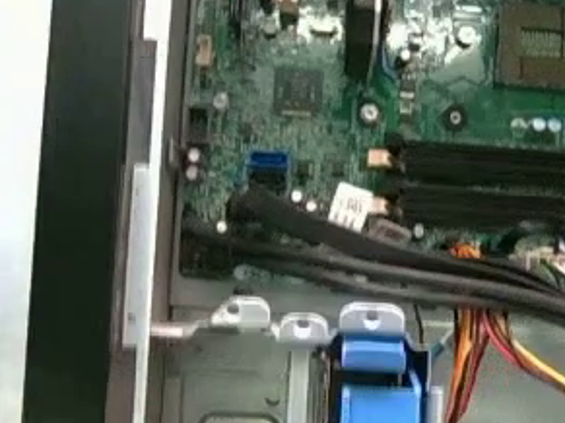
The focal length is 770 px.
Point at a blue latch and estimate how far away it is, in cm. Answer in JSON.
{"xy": [381, 416], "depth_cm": 20.6}
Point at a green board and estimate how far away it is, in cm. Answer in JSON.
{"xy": [274, 90], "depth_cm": 34.6}
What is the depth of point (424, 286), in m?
0.279
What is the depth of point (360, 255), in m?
0.277
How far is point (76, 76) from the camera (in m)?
0.185
